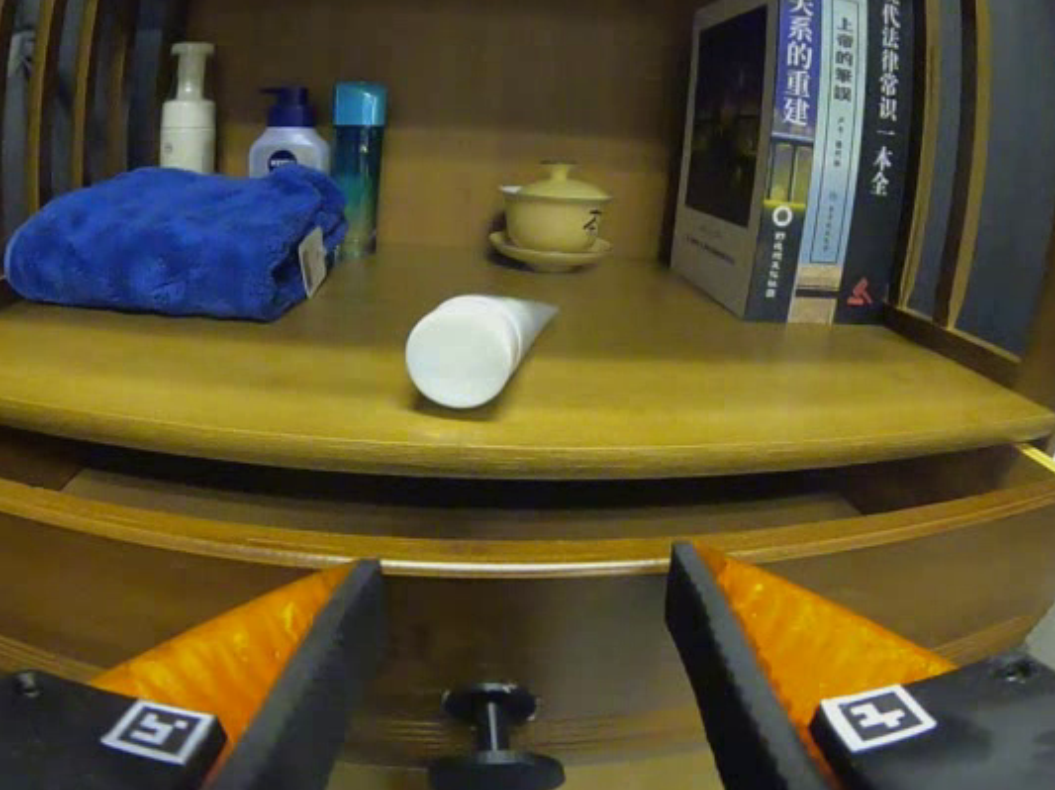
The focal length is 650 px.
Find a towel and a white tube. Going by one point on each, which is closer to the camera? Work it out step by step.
Towel: at (163, 240), depth ~ 29.2 cm
White tube: at (472, 339), depth ~ 22.2 cm
Compare the depths: 22.2 < 29.2
Closer to the camera: white tube
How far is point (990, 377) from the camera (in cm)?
28.9
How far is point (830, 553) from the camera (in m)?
0.140
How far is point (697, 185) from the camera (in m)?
0.479
